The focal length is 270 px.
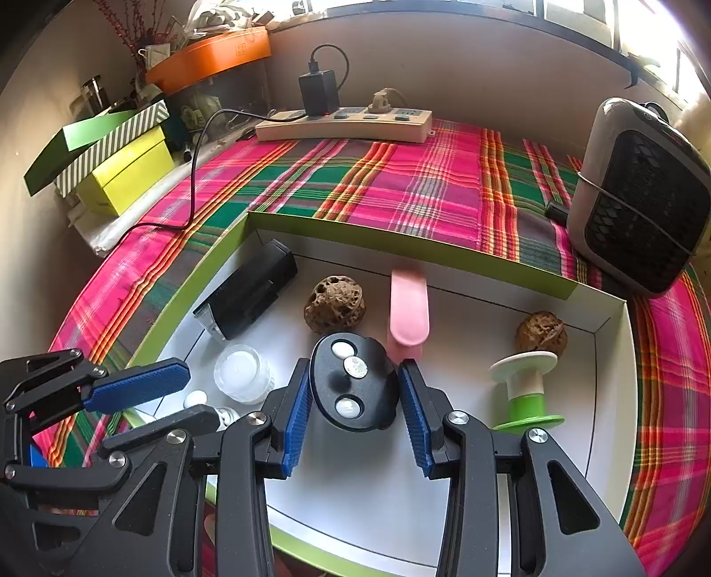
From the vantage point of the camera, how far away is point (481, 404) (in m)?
0.113

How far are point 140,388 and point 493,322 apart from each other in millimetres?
182

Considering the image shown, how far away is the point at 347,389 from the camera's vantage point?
0.107m

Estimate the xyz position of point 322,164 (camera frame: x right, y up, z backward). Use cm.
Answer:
(-3.3, 14.3, -26.9)

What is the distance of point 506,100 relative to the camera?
297 mm

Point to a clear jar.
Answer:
(241, 373)

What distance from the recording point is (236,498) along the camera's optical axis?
46 mm

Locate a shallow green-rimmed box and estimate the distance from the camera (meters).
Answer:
(400, 249), 0.142 meters

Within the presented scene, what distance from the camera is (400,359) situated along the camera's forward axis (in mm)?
120

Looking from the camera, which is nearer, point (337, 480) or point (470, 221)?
point (337, 480)

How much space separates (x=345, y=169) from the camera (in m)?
0.253

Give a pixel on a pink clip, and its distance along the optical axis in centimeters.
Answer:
[408, 311], 12.0 centimeters

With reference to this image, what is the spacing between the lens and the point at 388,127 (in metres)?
0.281

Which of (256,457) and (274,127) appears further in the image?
(274,127)

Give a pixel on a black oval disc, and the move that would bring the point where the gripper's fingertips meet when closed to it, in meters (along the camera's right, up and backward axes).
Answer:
[353,388], offset (-0.001, 0.000, 0.022)

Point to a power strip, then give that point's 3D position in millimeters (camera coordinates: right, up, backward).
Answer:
(344, 124), at (-12, 220, -298)

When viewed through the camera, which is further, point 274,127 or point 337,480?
point 274,127

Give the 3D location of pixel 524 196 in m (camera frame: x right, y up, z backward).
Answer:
(0.160, 0.095, -0.208)

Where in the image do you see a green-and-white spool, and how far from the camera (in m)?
(526,391), 0.091 m

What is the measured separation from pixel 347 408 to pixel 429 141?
0.316m

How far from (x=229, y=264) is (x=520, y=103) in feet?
1.518

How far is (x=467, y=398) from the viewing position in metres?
0.115

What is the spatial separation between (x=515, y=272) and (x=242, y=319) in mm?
145
